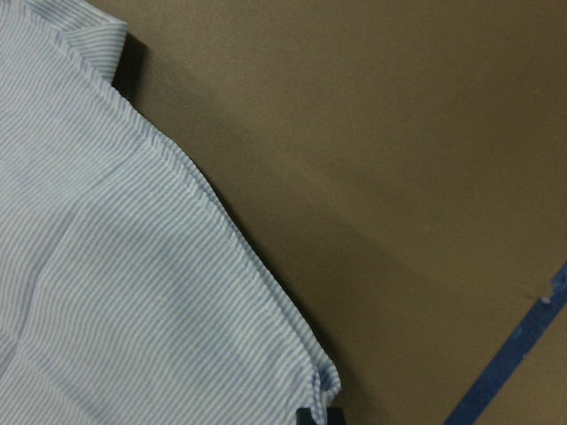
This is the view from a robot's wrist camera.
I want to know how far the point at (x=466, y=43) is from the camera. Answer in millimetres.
about 183 millimeters

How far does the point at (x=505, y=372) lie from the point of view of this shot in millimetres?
about 176 millimeters

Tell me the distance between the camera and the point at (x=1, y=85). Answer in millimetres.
about 213 millimeters

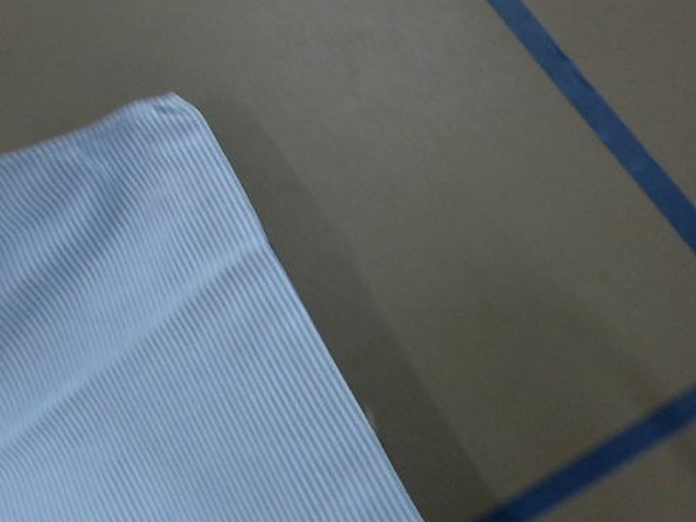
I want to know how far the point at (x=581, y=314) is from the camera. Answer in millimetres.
about 223 millimeters

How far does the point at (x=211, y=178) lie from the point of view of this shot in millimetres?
about 243 millimeters

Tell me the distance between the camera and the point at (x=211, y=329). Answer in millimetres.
about 235 millimeters

